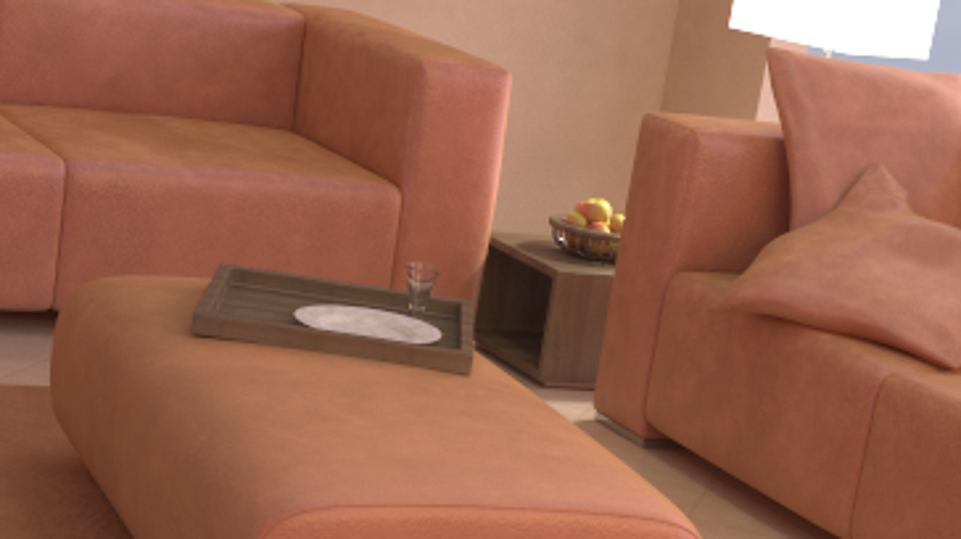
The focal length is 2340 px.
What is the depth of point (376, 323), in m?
3.779
